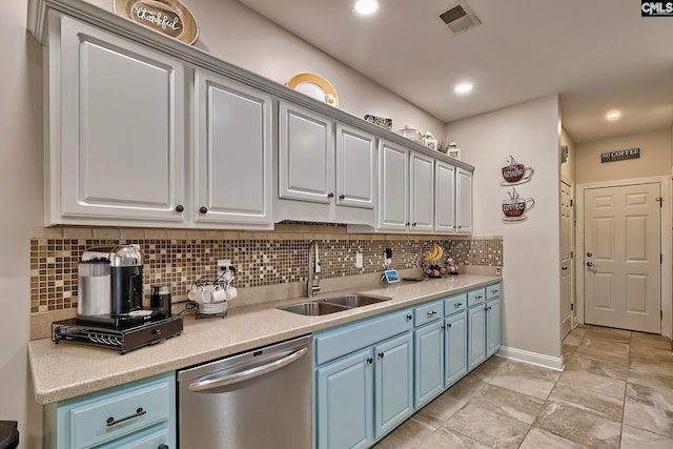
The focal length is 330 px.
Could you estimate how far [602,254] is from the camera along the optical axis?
4.96 metres

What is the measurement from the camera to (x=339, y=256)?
280 centimetres

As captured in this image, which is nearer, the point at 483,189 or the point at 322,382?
the point at 322,382

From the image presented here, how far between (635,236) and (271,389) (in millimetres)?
5551

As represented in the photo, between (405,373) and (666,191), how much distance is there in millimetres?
4660

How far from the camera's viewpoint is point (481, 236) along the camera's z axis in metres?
3.95

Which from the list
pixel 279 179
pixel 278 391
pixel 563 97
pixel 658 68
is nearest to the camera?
pixel 278 391

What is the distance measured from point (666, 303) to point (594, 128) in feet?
8.20

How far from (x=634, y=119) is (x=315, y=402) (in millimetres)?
4998

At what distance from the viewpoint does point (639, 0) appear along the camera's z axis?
82.2 inches

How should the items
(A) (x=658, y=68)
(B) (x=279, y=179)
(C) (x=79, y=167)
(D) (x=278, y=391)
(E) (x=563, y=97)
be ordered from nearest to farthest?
(C) (x=79, y=167) → (D) (x=278, y=391) → (B) (x=279, y=179) → (A) (x=658, y=68) → (E) (x=563, y=97)

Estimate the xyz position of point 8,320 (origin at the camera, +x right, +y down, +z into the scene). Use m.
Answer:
(-1.32, 0.39, 1.35)

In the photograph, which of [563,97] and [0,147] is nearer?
[0,147]

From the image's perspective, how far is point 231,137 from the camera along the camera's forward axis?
1.71 metres

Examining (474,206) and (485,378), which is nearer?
(485,378)

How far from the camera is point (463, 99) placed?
3.56 metres

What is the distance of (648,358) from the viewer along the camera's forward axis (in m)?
3.69

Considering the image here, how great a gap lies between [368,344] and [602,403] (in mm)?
2192

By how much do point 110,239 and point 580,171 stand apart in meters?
6.10

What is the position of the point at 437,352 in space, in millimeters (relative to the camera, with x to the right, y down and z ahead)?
(791, 1000, 2607)

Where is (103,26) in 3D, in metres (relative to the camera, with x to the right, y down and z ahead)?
(-0.92, -0.78, 1.32)

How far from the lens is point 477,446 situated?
7.00ft

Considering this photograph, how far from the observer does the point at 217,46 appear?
2021mm
